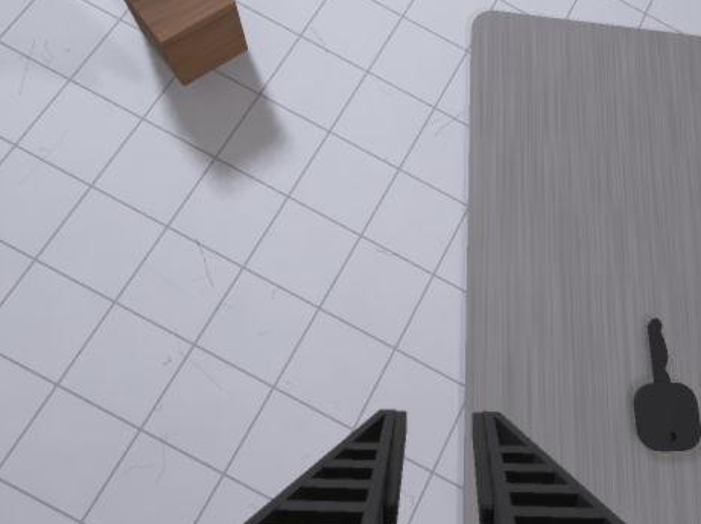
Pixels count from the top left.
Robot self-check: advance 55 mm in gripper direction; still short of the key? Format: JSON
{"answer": true}

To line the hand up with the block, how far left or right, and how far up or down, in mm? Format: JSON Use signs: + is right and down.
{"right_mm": -104, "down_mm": -95}

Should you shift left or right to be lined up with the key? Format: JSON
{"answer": "right"}

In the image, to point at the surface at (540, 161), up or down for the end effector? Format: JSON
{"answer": "up"}

